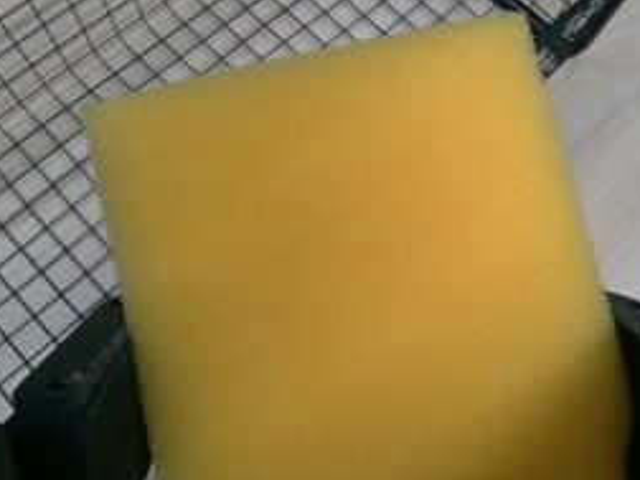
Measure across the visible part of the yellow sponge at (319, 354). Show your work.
Physical span ≈ 6.7 cm
Edges: (142, 391), (602, 297)
Apparent span = √((602 − 142)² + (391 − 297)²) = 470 px
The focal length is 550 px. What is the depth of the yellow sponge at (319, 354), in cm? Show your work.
Depth = focal length × physical span ÷ apparent span = 550 × 6.7 ÷ 470 = 7.8 cm
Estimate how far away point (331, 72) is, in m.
0.076
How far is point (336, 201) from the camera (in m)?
0.076
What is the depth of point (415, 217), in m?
0.076
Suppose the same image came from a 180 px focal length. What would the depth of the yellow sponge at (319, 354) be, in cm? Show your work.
Depth = focal length × physical span ÷ apparent span = 180 × 6.7 ÷ 470 = 2.6 cm
